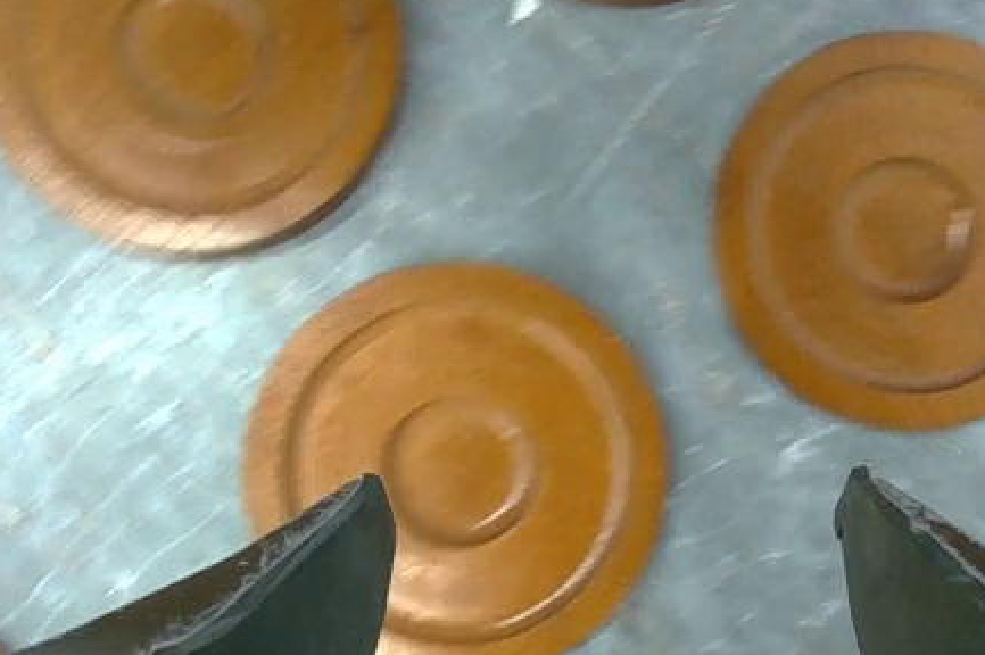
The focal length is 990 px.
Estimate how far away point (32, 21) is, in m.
0.251
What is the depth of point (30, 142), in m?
0.250
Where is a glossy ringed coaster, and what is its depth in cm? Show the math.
Location: (451, 383)
Edges: (329, 307), (604, 623)
Apparent size = sqrt((604 - 329)**2 + (623 - 307)**2) = 419 px
Physical size ~ 10.9 cm
Distance from the camera = focal length * physical size / apparent size = 990 * 10.9 / 419 = 25.8 cm
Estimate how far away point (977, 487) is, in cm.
27.9
